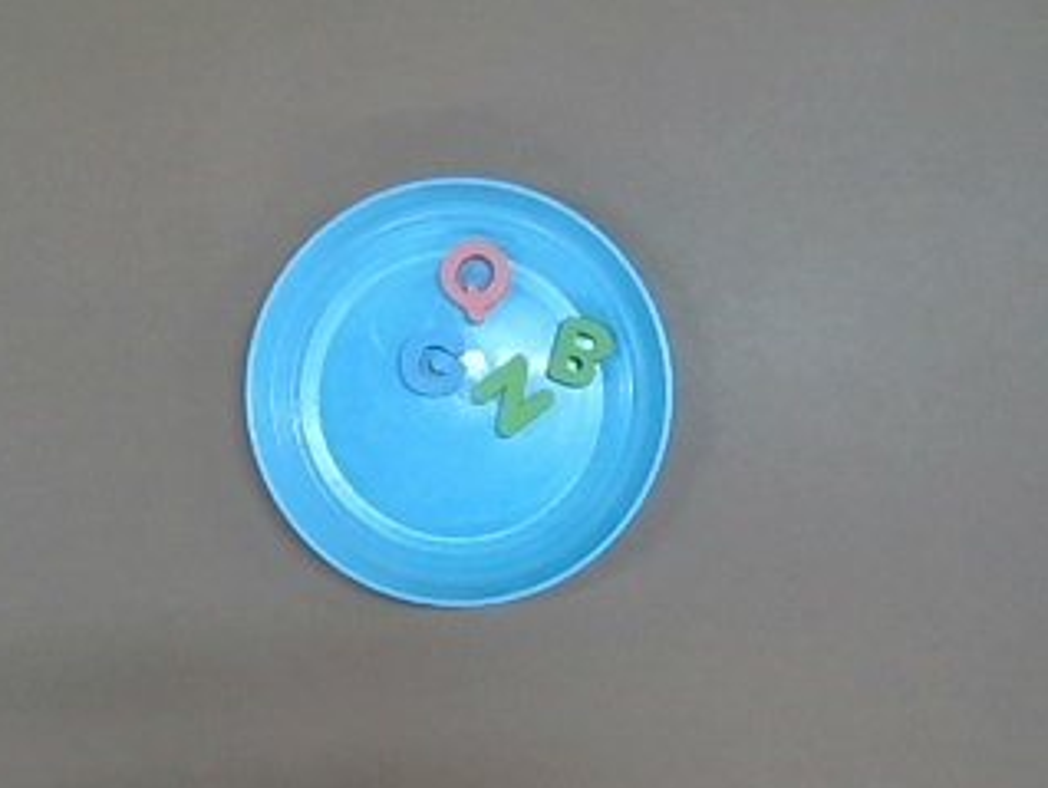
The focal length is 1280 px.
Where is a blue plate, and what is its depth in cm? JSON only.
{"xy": [459, 387], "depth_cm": 60.9}
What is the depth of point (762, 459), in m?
0.615
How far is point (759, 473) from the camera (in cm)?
61.6
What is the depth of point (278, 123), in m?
0.608
